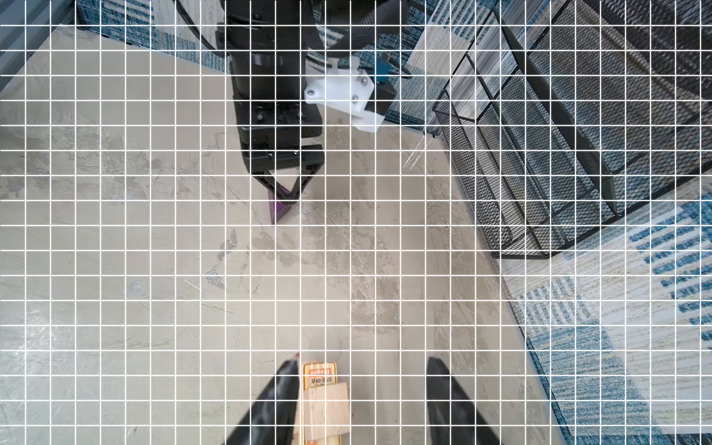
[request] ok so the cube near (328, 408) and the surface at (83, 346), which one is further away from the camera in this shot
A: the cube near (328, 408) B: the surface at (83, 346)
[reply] B
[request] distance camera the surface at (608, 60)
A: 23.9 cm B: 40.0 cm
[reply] B
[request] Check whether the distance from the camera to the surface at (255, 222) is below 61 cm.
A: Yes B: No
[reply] A
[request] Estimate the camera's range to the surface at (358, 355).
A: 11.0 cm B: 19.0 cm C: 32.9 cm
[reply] C
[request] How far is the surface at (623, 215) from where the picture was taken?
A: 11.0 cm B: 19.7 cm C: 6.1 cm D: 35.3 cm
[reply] D
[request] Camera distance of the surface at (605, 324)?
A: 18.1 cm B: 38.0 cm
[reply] B
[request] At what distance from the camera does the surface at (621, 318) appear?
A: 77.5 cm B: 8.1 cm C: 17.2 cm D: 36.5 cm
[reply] D
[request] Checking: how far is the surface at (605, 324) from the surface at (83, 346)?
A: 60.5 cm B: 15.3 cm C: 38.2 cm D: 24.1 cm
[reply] A
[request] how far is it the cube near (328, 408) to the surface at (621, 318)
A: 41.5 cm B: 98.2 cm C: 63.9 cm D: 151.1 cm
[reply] A
